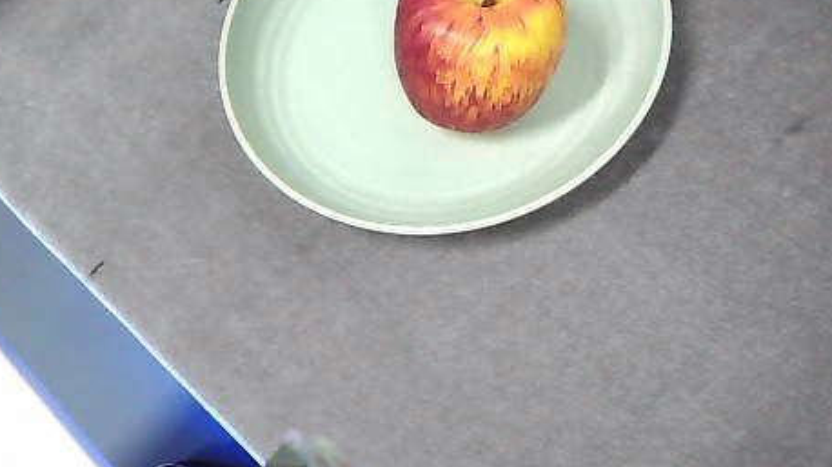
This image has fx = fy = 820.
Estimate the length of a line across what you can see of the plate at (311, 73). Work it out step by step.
Physical span: about 19.7 cm
Edge pixels: (218, 53), (669, 53)
Apparent span = 669 - 218 = 451 px
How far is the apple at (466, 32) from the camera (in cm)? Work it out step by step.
Physical span: about 6.9 cm
Edge pixels: (395, 32), (565, 32)
Apparent span = 565 - 395 = 170 px
Distance from the camera = focal length * physical span / apparent span = 820 * 6.9 / 170 = 33.3 cm
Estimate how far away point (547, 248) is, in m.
0.351
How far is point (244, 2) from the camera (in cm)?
39.3
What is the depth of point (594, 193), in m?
0.355
